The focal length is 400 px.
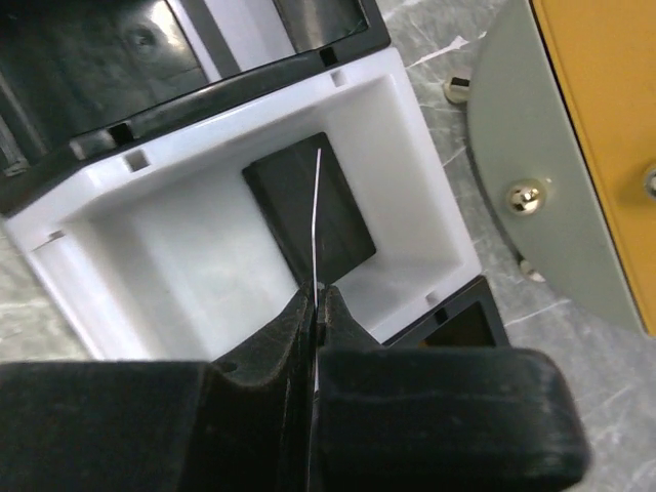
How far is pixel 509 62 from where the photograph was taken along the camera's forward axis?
21.9 cm

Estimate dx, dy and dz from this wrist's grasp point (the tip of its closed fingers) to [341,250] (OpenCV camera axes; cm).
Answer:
(0.7, -1.2, 10.6)

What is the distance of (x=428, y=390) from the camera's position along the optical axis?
0.104ft

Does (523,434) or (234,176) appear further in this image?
(234,176)

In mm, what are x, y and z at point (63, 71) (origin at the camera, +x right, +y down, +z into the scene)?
(-133, -84, 194)

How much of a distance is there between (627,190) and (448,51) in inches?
6.23

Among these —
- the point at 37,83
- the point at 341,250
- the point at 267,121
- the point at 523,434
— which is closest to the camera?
the point at 523,434

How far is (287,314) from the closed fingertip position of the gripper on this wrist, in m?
0.04

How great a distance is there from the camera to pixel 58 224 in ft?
0.52

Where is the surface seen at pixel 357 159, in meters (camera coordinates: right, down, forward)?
(0.012, -0.048, 0.231)

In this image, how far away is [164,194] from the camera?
0.21 m

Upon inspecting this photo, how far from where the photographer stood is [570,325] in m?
0.36

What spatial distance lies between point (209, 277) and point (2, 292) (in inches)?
3.76

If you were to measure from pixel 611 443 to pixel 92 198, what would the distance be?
18.93 inches

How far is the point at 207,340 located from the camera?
0.23 m

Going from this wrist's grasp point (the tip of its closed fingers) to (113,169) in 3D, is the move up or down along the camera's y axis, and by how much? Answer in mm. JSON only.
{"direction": "up", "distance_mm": 42}

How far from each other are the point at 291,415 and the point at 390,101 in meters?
0.16

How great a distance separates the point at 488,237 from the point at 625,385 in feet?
0.78

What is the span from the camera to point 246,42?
22.6 centimetres

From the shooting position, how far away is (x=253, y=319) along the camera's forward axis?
0.780 feet

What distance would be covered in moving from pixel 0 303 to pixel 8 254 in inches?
0.93

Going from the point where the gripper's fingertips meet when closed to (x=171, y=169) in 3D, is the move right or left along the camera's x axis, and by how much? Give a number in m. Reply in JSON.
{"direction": "left", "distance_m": 0.063}

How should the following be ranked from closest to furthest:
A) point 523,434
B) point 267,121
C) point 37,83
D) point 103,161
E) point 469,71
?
1. point 523,434
2. point 103,161
3. point 267,121
4. point 37,83
5. point 469,71

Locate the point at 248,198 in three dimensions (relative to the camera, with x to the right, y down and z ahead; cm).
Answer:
(-5.0, -2.6, 23.3)

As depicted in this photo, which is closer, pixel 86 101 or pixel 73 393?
pixel 73 393

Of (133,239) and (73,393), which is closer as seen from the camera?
(73,393)

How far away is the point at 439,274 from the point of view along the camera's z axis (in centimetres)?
20.6
